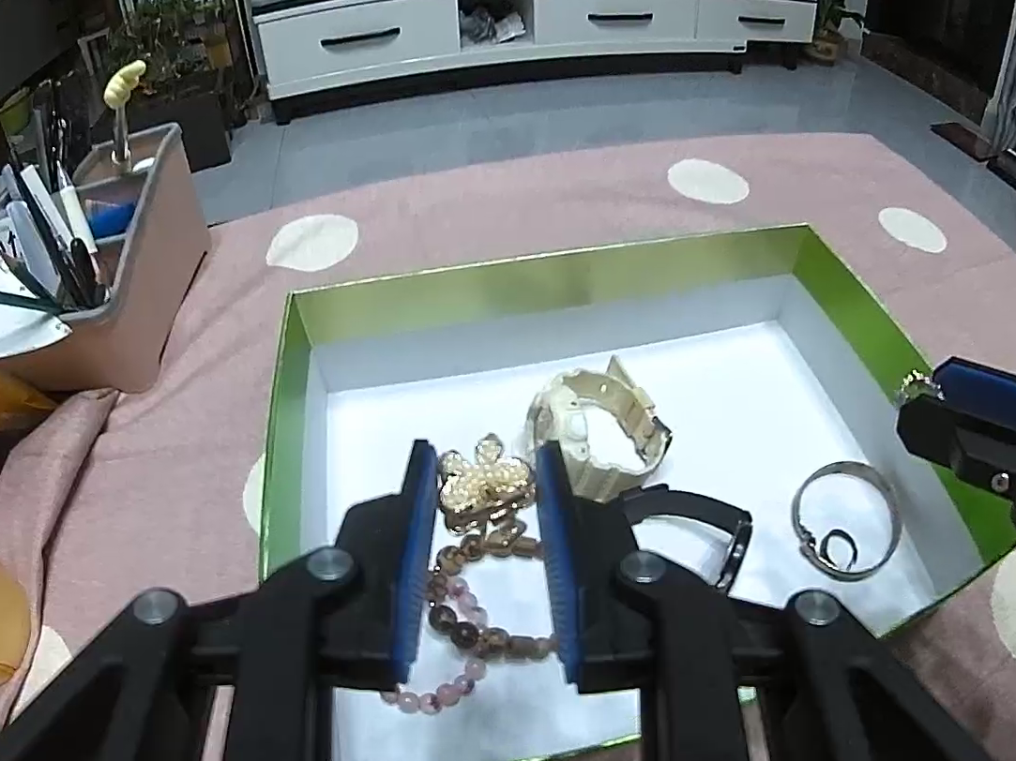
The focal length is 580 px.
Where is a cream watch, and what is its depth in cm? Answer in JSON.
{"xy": [553, 419], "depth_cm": 23.8}
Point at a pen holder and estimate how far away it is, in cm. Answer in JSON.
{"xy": [115, 343], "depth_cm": 28.4}
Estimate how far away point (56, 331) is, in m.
0.254
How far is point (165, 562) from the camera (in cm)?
22.8
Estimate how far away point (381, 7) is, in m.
1.510
